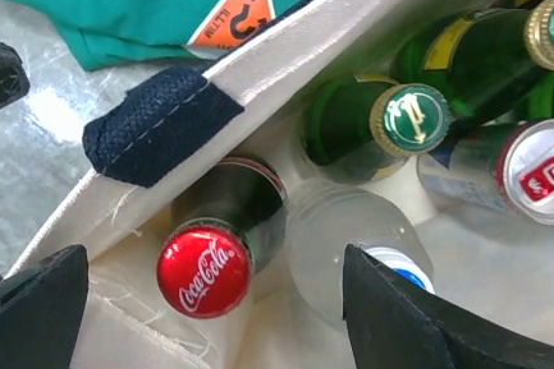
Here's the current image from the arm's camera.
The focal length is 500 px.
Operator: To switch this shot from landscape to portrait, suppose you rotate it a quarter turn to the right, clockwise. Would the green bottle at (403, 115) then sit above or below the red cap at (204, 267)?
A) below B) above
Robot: A)
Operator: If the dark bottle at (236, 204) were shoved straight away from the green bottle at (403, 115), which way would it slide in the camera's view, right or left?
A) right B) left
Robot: B)
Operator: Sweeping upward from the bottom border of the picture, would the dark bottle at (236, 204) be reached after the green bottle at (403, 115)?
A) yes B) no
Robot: B)
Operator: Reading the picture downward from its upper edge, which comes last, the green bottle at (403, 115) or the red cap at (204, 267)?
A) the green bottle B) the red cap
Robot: B)
